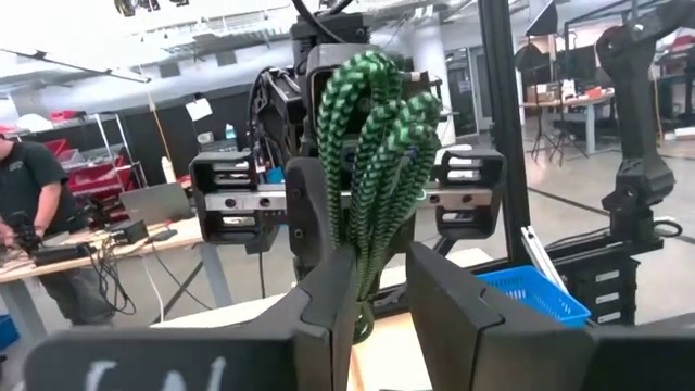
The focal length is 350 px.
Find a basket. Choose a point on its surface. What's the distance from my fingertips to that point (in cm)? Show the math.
Where the fingertips would meet: at (383, 260), depth ≈ 11.0 cm
Basket: at (522, 282), depth ≈ 57.9 cm
Forward = object depth − fingertip depth = 57.9 − 11.0 = 46.9 cm
Right of the fingertips ≈ 27.6 cm
Down from the fingertips ≈ 12.1 cm
Straight-line distance = √(forward² + right² + down²) = √(46.9² + 27.6² + 12.1²) = 55.7 cm
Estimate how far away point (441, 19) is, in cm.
434.8
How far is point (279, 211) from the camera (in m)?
0.216
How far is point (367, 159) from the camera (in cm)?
9.5
